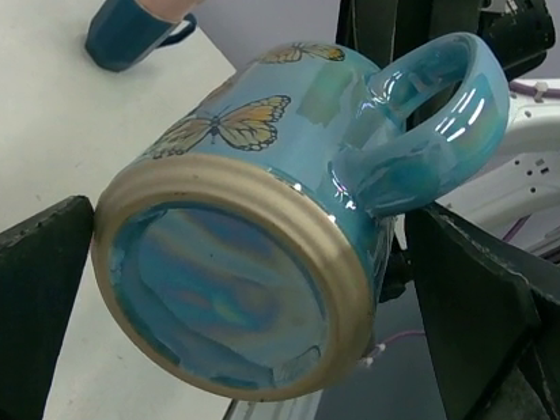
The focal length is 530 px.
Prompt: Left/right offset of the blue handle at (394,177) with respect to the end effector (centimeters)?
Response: That's 3.7 centimeters right.

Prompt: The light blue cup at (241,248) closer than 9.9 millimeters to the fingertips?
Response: No.

